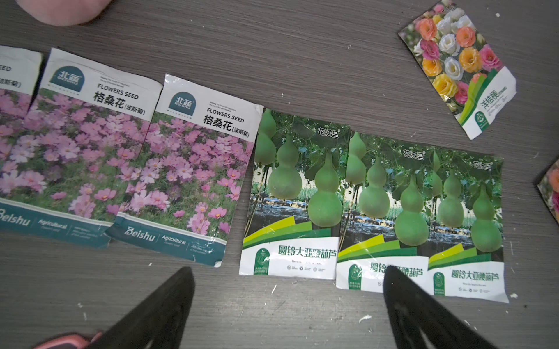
(1) If this image is rotated 90 degrees counterclockwise, would the purple-pink flower packets at (x=193, y=169) end up below or above the gripper?
Solution: Below.
(2) Of the two upright gridlines in a rule-of-thirds overlay, which one, left or right, is closer to the mixed-bloom packet at (x=456, y=66)?
Solution: Right.
(3) Suppose each object is pasted where the other one was. Is the gourd packets at (x=296, y=197) now to the right or left of the purple-pink flower packets at (x=193, y=169)?
Solution: Left.
(4) If a scanner swept across the photo starting from its left edge, which would it reach first, the mixed-bloom packet at (x=456, y=66) or the gourd packets at (x=296, y=197)?
Solution: The gourd packets.
